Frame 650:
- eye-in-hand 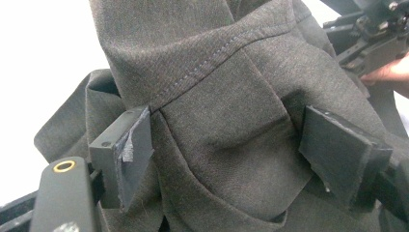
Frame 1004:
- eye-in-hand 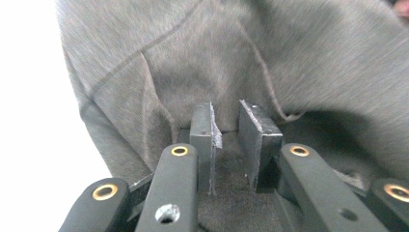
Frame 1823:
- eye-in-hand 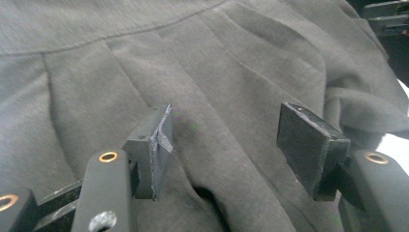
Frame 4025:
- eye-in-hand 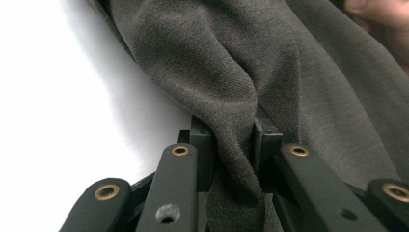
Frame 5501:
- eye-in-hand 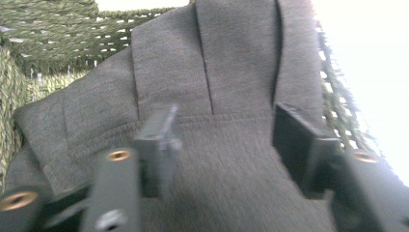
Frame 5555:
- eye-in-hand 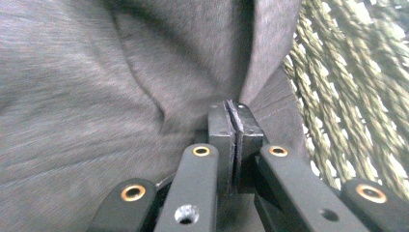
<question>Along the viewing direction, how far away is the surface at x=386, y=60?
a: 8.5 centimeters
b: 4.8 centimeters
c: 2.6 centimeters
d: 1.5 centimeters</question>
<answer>a: 8.5 centimeters</answer>
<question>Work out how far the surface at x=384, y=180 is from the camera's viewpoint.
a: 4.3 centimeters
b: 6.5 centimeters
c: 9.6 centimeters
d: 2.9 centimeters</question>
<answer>c: 9.6 centimeters</answer>
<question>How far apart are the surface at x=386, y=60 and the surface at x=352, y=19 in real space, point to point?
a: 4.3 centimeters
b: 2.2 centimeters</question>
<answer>b: 2.2 centimeters</answer>
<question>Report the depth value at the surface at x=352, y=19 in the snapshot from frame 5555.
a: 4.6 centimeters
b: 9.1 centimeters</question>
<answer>b: 9.1 centimeters</answer>
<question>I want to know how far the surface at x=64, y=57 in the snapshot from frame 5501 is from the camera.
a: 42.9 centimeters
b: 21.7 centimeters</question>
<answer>b: 21.7 centimeters</answer>
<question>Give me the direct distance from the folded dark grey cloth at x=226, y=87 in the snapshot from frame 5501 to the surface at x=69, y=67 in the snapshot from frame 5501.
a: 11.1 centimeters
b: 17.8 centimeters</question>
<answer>b: 17.8 centimeters</answer>
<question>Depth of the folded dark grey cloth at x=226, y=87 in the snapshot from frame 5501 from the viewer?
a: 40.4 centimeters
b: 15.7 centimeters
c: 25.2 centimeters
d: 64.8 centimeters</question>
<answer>b: 15.7 centimeters</answer>
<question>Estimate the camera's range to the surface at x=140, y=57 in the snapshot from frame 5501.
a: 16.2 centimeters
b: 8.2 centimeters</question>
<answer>a: 16.2 centimeters</answer>
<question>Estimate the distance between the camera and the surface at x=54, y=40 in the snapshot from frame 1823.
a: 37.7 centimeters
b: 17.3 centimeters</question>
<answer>b: 17.3 centimeters</answer>
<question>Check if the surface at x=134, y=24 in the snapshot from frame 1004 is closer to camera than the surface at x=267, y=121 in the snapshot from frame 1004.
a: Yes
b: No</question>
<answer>b: No</answer>
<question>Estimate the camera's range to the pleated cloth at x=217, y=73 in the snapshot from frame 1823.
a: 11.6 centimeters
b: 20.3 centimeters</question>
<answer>b: 20.3 centimeters</answer>
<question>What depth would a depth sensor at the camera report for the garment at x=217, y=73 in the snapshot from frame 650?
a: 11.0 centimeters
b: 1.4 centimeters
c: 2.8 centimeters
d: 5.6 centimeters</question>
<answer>a: 11.0 centimeters</answer>
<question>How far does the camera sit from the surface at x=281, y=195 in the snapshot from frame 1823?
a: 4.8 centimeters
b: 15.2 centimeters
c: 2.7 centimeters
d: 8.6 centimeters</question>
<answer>b: 15.2 centimeters</answer>
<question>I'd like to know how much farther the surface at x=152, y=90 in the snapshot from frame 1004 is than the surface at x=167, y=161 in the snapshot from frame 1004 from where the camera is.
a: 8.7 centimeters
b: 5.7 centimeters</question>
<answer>b: 5.7 centimeters</answer>
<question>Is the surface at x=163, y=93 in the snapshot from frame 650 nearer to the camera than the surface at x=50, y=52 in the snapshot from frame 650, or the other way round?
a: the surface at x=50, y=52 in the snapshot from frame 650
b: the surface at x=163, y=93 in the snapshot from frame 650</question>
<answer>b: the surface at x=163, y=93 in the snapshot from frame 650</answer>
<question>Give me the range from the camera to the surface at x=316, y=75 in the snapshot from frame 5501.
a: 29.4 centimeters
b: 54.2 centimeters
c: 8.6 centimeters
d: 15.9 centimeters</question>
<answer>d: 15.9 centimeters</answer>
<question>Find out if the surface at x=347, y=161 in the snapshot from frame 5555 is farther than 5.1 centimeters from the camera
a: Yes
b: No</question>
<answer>a: Yes</answer>
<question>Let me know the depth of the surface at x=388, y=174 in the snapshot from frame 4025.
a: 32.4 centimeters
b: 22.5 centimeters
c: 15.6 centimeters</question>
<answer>c: 15.6 centimeters</answer>
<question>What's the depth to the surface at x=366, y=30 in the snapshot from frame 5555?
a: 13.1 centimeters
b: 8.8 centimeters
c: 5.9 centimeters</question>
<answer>b: 8.8 centimeters</answer>
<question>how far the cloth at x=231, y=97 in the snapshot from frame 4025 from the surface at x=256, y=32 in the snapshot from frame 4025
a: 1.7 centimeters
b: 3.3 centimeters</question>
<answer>b: 3.3 centimeters</answer>
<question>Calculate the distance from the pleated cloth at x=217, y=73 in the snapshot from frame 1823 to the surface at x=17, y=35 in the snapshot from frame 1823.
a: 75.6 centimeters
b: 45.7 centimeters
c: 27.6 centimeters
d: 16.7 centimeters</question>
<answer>d: 16.7 centimeters</answer>
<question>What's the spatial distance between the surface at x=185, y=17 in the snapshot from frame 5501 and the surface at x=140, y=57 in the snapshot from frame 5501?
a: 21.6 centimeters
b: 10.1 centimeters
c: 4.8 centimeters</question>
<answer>c: 4.8 centimeters</answer>
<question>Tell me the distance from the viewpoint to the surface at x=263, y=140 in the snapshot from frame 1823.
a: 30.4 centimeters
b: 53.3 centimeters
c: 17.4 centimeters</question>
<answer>c: 17.4 centimeters</answer>
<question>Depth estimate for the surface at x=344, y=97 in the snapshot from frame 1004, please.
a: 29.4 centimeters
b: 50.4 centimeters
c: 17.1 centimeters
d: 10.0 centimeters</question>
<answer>d: 10.0 centimeters</answer>
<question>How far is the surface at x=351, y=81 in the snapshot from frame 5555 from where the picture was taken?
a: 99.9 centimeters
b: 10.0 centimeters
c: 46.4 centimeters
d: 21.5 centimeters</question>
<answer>b: 10.0 centimeters</answer>
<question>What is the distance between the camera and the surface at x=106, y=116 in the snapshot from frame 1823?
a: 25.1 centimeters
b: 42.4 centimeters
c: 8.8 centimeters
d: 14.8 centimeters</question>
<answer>d: 14.8 centimeters</answer>
